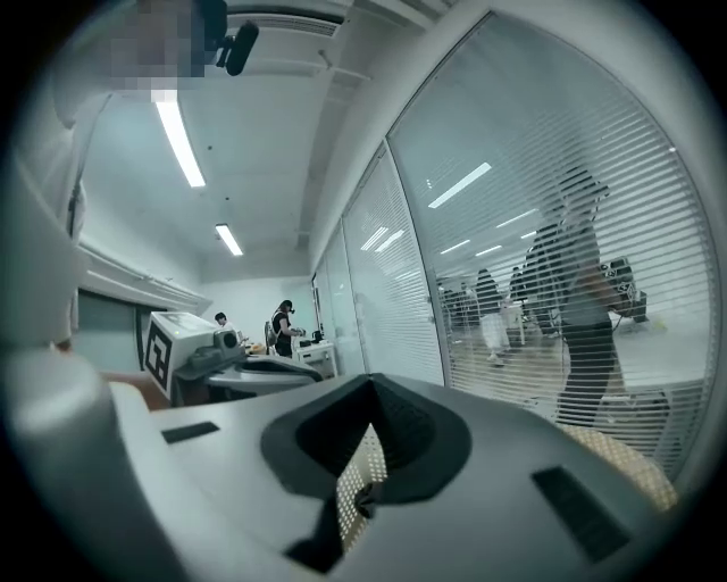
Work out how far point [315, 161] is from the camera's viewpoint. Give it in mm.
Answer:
About 2092 mm
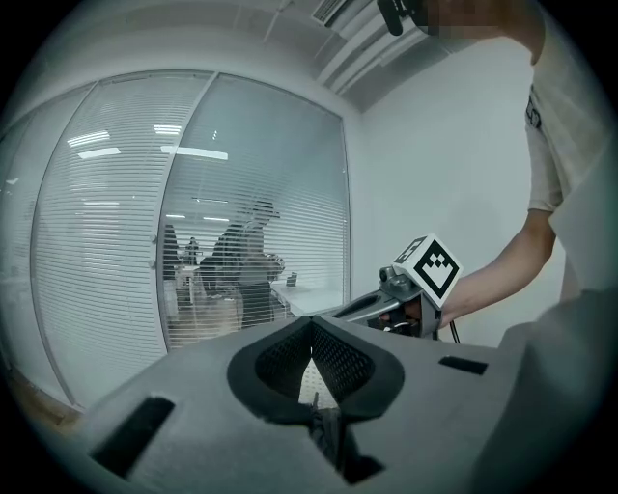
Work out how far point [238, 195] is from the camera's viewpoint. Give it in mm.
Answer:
About 661 mm
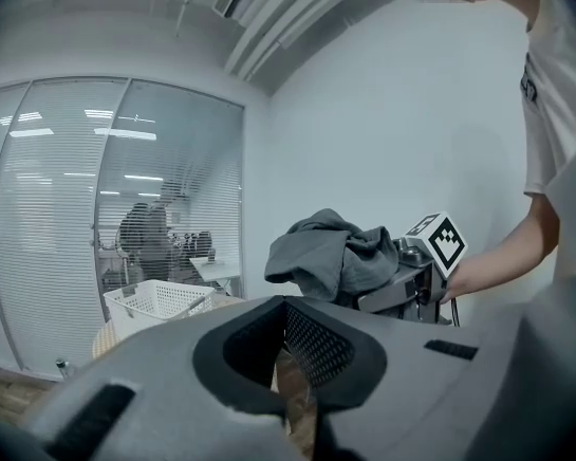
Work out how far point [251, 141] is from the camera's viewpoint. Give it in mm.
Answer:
About 1317 mm
